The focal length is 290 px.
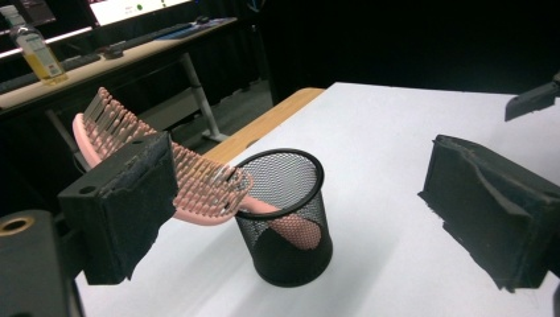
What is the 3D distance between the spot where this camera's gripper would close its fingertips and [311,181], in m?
0.15

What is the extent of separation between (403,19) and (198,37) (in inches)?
31.13

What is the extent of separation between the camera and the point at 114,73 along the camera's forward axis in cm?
95.2

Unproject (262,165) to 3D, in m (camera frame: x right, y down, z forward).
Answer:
(-0.017, 0.007, 0.280)

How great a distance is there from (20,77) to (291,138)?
129.8 cm

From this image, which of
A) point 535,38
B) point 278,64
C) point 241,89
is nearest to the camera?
point 535,38

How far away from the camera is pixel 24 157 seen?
1330mm

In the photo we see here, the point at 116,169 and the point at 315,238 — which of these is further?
the point at 315,238

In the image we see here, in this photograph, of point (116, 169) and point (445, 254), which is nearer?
point (116, 169)

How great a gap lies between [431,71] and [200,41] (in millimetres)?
914

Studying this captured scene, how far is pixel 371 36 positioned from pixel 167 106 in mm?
1166

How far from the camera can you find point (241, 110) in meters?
2.23

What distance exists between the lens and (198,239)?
34.3 centimetres

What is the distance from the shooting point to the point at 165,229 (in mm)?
370

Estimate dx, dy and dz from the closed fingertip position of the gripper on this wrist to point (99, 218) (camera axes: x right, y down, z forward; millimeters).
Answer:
(-50, 12, -48)

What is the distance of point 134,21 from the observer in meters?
1.49

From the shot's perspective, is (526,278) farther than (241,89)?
No

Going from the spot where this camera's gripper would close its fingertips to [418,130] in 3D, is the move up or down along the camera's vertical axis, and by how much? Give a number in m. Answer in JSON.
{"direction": "up", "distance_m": 0.044}

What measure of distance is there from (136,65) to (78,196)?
3.588ft

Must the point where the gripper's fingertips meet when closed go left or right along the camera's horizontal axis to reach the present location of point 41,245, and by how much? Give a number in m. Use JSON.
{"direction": "left", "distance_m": 0.056}

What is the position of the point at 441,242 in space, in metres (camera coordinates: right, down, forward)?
(0.154, 0.080, 0.271)

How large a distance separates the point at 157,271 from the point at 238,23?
1.18 metres

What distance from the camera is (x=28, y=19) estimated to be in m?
1.17

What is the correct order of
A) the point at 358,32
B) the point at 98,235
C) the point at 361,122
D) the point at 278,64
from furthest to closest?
the point at 278,64
the point at 358,32
the point at 361,122
the point at 98,235

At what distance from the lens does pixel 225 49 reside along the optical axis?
2285 mm

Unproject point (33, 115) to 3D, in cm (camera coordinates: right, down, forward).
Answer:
(-71.9, -12.6, 82.9)

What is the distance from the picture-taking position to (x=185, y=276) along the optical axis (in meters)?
0.30
